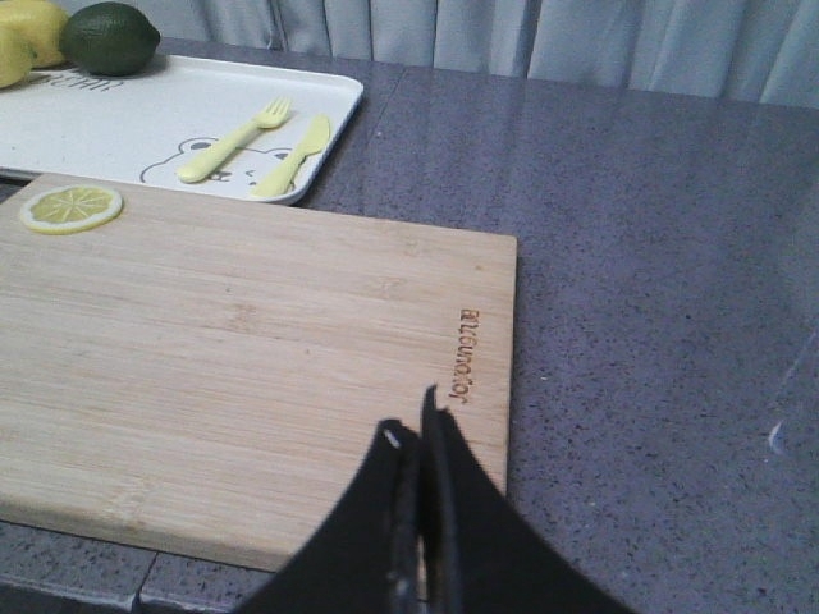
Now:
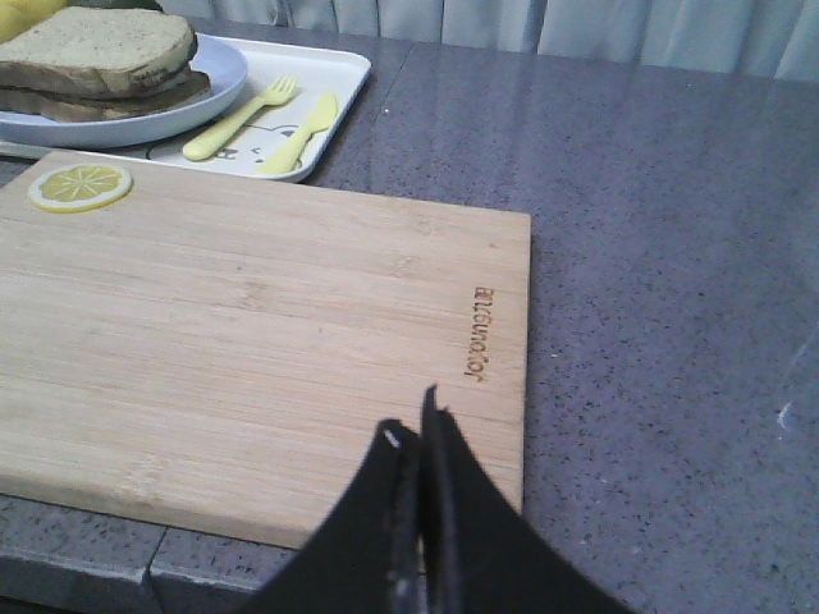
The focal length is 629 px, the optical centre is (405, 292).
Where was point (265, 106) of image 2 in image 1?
[259, 129]
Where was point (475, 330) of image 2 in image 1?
[460, 352]
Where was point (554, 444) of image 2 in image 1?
[544, 467]
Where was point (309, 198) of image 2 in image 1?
[298, 221]
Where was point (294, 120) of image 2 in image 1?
[288, 143]
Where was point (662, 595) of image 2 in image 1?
out of view
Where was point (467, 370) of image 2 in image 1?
[452, 392]
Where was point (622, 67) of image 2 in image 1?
[610, 91]
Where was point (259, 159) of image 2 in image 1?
[252, 181]
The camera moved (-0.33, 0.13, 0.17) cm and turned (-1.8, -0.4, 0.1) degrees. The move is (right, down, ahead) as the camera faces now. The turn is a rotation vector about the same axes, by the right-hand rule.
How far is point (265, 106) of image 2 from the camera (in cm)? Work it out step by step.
Same point in image 1: (259, 129)
Lens distortion: small
With the camera's turn undone = (259, 129) rotated by (1.8, 0.4, -0.1) degrees = (262, 108)
Disparity in x = 262 − 265 = -3 px, too small to triangulate
Depth ≈ 54.6 cm
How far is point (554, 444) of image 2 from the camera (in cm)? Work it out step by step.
Same point in image 1: (544, 467)
Lens distortion: small
With the camera's turn undone = (544, 467) rotated by (1.8, 0.4, -0.1) degrees = (548, 446)
Disparity in x = 548 − 554 = -6 px, too small to triangulate
Depth ≈ 28.5 cm
